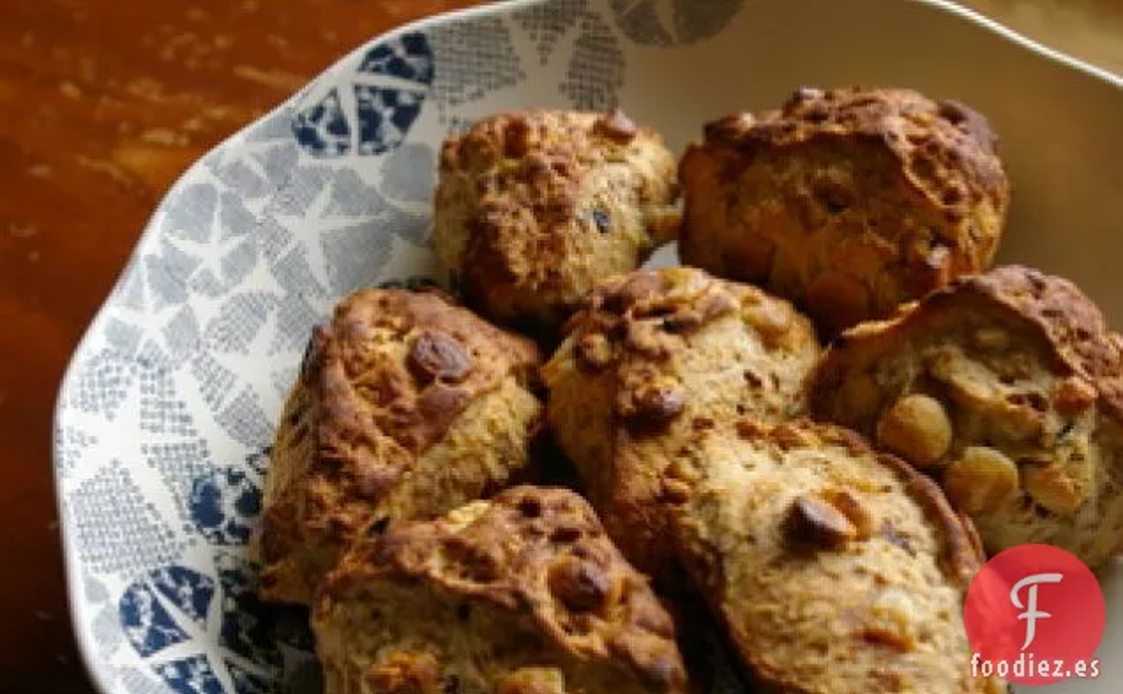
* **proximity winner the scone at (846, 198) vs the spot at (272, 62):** scone at (846, 198)
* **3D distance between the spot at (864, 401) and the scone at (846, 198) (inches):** 2.0
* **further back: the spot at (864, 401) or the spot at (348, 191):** spot at (348, 191)
